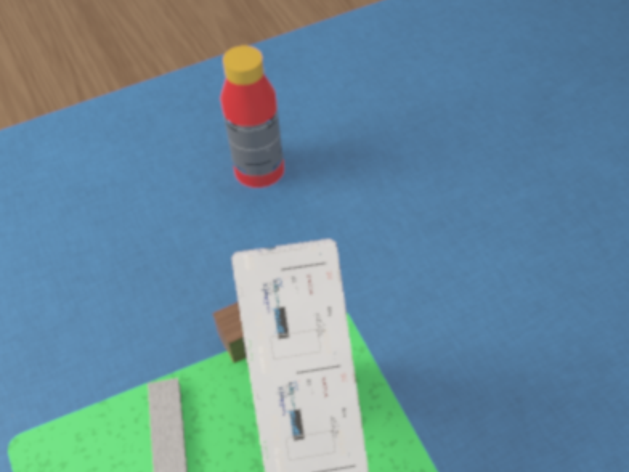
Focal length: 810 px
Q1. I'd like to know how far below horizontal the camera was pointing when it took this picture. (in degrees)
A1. 51 deg

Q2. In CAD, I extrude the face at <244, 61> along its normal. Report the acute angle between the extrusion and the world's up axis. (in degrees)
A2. 1 deg

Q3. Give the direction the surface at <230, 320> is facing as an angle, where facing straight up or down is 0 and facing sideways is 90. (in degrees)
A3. 1 deg

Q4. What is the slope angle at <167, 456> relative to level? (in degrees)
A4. 0 deg

